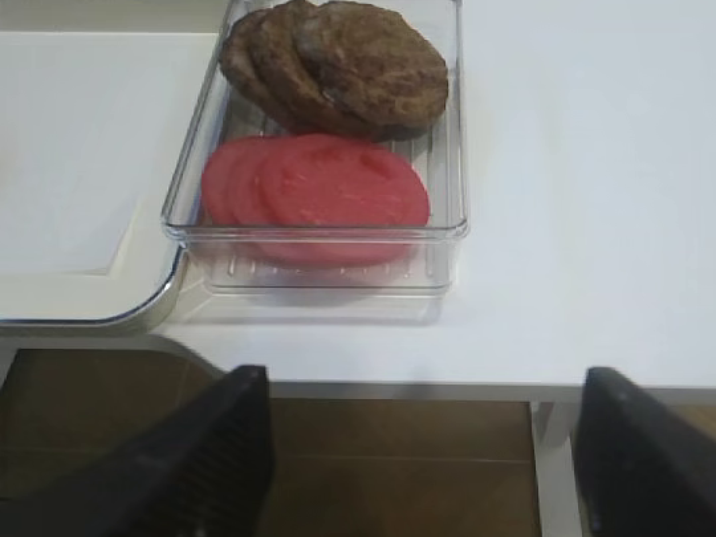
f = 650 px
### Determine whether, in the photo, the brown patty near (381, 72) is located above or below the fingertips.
Above

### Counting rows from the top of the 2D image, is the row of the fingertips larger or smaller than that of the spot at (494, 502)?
Smaller

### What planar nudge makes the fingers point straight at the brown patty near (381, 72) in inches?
Left by 1 inch; up by 2 inches

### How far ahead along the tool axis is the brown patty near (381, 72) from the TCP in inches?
About 10 inches

